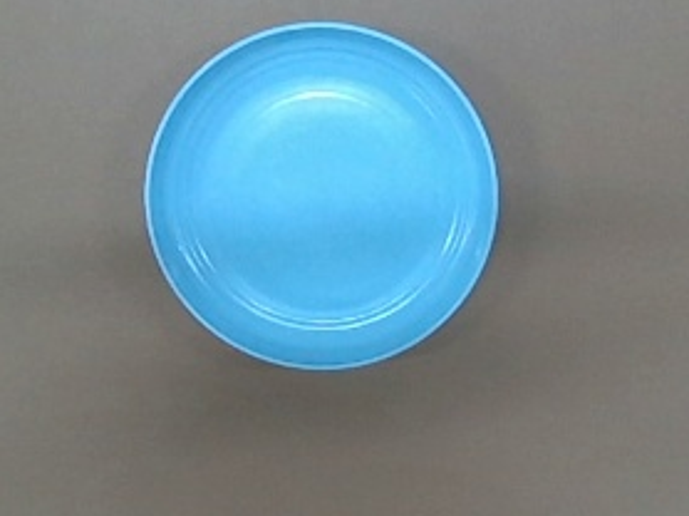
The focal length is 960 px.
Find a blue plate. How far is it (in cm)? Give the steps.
Location: (320, 199)
Edge pixels: (147, 195), (496, 195)
Size in the image = 496 - 147 = 349 px
True size: about 19.6 cm
Distance from the camera = focal length * true size / size in the image = 960 * 19.6 / 349 = 53.9 cm
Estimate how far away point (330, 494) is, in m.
0.60
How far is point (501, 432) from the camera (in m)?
0.59
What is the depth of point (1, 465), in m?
0.59
